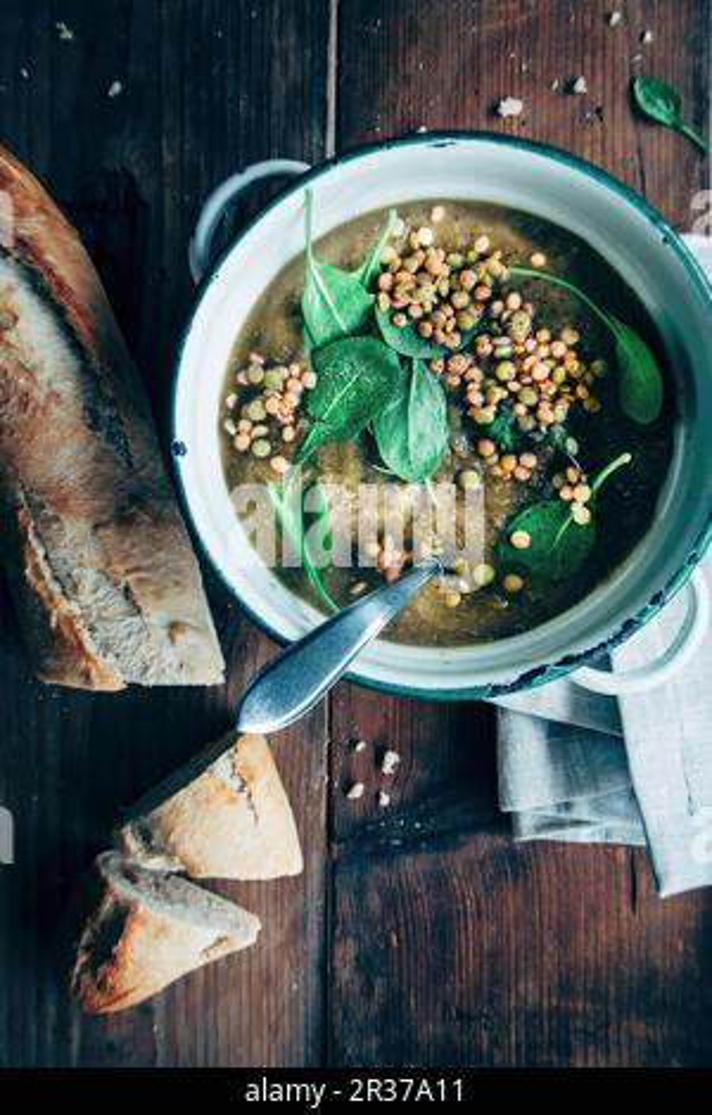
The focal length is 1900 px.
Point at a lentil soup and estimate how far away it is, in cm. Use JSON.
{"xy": [466, 399], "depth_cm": 64.6}
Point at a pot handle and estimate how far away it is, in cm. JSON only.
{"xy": [221, 205], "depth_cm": 64.0}
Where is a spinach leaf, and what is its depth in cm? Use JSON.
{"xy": [331, 297], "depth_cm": 63.8}
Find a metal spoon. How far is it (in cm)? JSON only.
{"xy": [323, 655], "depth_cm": 59.0}
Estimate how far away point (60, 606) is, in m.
0.66
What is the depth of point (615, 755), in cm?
69.3
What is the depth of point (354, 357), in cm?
63.4
